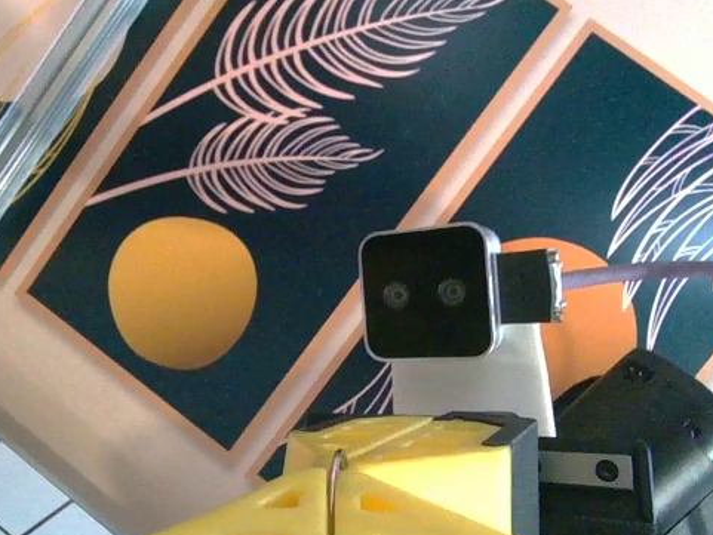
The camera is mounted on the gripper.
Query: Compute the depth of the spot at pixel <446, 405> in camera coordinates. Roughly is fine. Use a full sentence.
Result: Relative to the camera, the spot at pixel <446, 405> sits at a depth of 8 in.
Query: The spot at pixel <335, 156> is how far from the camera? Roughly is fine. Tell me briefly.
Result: The depth of the spot at pixel <335, 156> is 26 in.
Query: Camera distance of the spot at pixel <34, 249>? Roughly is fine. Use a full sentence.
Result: As far as I can tell, the spot at pixel <34, 249> is 27 in from the camera.
